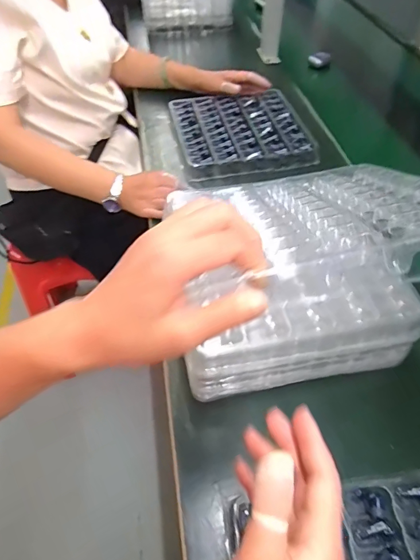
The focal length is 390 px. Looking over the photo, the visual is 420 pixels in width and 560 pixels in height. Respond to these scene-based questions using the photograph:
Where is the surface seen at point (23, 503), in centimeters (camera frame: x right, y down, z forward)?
(-59.5, 71.4, 125.8)

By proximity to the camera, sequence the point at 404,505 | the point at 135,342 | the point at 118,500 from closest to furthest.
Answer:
the point at 135,342
the point at 404,505
the point at 118,500

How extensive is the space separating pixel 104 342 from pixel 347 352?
0.285 meters

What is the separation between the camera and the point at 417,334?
430 millimetres

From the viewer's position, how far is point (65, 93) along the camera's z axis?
729mm

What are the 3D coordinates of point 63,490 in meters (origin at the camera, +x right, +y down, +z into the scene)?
(-0.475, 0.681, 1.274)

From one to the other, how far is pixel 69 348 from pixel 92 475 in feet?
4.029

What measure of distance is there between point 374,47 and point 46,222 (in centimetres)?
143.0

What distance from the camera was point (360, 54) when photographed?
1.576 metres

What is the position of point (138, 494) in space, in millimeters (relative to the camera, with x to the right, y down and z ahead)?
(-217, 651, 1196)

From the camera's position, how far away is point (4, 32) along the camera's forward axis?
625 millimetres

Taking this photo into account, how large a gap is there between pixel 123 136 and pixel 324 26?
1183 millimetres

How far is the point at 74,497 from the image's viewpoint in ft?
4.113

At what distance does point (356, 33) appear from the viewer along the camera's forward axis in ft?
5.045

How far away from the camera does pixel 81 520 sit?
1.196m

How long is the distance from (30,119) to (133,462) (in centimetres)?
103.9

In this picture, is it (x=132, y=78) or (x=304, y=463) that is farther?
(x=132, y=78)

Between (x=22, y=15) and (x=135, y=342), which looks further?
(x=22, y=15)

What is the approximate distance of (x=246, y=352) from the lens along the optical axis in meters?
0.399

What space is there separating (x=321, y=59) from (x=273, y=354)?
36.37 inches

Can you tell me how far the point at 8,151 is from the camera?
0.654 m

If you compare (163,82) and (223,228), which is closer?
(223,228)

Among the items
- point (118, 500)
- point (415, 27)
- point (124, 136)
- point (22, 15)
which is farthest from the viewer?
point (415, 27)
